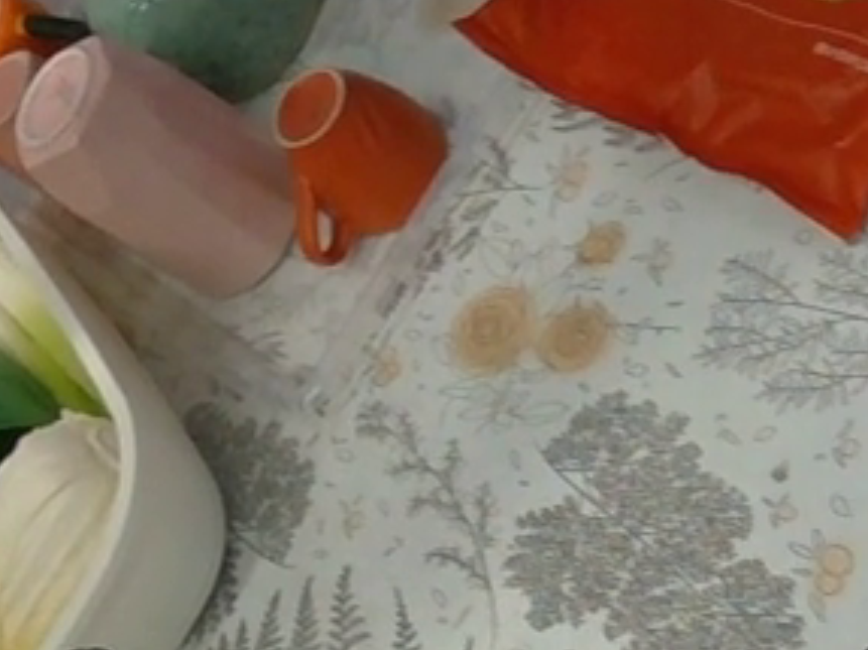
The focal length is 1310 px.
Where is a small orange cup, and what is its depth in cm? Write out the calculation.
Position in the image: (364, 140)
Endpoints: (351, 74), (379, 234)
Apparent size = √((379 - 351)² + (234 - 74)²) = 162 px
Actual size ≈ 6.8 cm
Distance from the camera = focal length · actual size / apparent size = 1310 · 6.8 / 162 = 55.0 cm
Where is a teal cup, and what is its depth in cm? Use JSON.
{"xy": [213, 40], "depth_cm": 62.3}
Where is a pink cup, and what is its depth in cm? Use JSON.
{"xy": [152, 161], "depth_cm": 55.1}
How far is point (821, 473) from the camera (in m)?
0.422
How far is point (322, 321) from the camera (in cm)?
58.1
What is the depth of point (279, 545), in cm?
55.2
